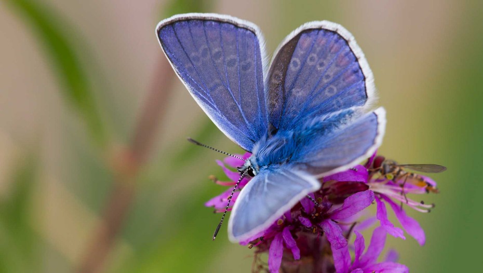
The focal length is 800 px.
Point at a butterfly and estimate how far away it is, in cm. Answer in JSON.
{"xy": [278, 105], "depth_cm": 9.0}
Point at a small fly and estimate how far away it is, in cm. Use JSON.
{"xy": [404, 175], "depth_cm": 8.4}
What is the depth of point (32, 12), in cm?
9.4
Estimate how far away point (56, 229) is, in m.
0.12
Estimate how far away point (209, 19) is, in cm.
8.5
